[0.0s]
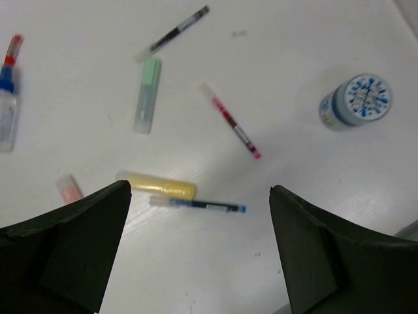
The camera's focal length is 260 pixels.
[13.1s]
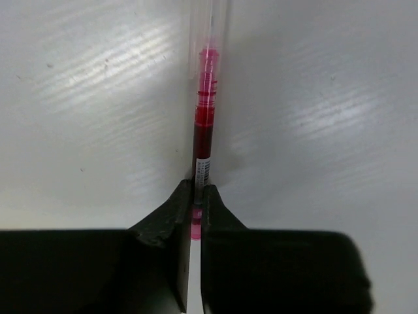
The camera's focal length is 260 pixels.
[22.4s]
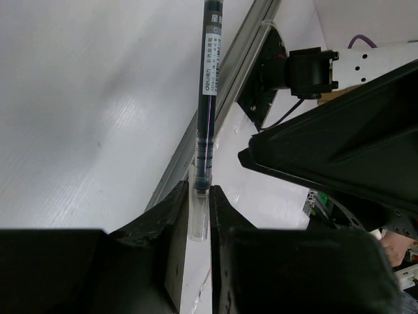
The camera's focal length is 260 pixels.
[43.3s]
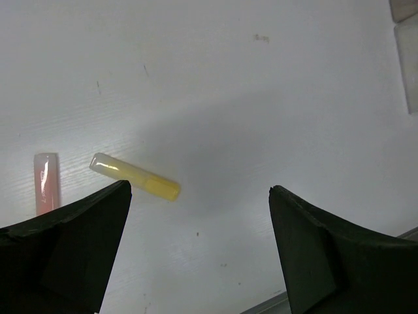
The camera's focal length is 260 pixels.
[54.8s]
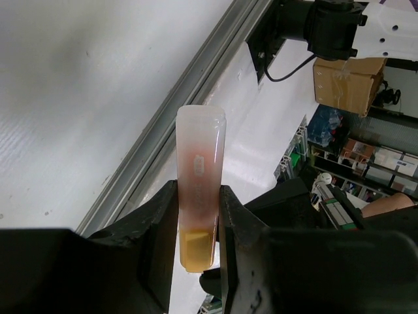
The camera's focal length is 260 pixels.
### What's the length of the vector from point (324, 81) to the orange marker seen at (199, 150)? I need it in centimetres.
78 centimeters.

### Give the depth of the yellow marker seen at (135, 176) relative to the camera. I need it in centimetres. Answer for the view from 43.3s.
33 centimeters.

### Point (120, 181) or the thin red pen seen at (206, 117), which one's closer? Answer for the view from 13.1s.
The thin red pen seen at (206, 117).

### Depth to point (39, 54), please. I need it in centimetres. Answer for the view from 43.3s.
31 centimeters.

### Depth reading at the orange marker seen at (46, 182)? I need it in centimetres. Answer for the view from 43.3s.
31 centimeters.

